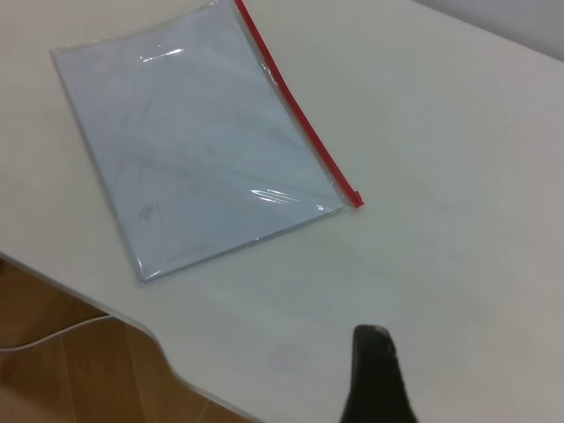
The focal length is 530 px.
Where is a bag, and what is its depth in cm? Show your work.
Pixel: (195, 150)
Opposite edges: (98, 172), (292, 95)
Span in the image = sqrt((292 - 98)**2 + (172 - 95)**2) = 209 px
Real span ~ 23.2 cm
Depth = focal length * real span / span in the image = 530 * 23.2 / 209 = 58.8 cm
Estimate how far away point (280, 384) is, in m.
0.45
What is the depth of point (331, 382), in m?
0.46
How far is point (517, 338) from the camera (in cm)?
49.9
